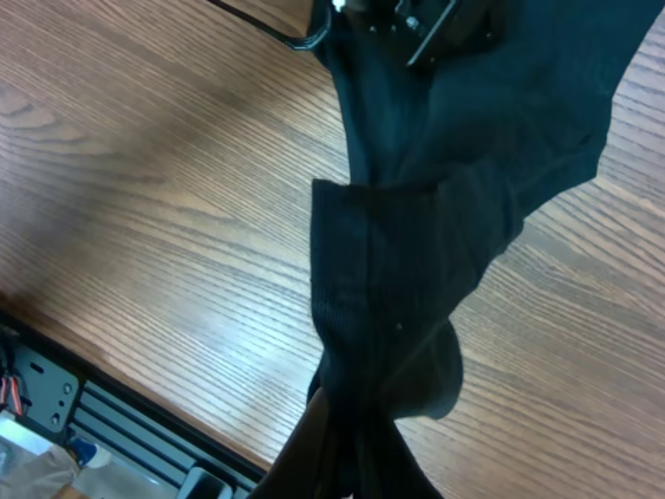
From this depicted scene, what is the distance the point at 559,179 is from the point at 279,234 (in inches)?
8.58

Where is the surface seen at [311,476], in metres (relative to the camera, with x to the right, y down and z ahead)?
(-0.003, 0.030, 0.059)

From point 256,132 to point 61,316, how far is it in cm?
27.3

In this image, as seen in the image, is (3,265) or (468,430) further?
(3,265)

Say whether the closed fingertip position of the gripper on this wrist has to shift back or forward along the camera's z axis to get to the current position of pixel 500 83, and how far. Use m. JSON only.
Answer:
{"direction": "forward", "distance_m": 0.192}

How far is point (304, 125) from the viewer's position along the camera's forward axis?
357 millimetres

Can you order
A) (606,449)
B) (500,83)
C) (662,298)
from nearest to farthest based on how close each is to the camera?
(500,83) < (662,298) < (606,449)

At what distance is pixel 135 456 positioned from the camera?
17.38 inches

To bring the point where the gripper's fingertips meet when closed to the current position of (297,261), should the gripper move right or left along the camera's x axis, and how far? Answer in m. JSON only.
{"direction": "left", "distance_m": 0.032}

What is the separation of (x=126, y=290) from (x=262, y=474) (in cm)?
21.6

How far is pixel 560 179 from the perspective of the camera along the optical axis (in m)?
0.310

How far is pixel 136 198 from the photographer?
15.85 inches

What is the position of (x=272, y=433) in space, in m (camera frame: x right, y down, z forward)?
(-0.056, 0.170, 0.418)

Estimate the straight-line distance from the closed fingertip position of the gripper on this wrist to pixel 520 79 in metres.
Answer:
0.269

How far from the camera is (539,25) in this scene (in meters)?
0.286

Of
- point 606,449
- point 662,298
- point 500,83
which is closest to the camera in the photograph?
point 500,83

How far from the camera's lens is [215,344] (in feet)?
1.355

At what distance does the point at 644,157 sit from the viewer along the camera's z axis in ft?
1.007

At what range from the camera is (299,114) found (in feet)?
1.167

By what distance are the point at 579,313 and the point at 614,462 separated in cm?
12.8

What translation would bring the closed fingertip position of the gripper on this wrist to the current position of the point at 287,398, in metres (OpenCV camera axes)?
(-0.043, 0.100, 0.312)

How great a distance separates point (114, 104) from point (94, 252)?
13.7 centimetres

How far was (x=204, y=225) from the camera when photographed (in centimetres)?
39.3

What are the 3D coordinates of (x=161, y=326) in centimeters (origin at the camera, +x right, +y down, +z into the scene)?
(-15.9, 7.2, 42.2)

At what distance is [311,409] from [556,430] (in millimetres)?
353

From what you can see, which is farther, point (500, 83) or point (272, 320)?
point (272, 320)
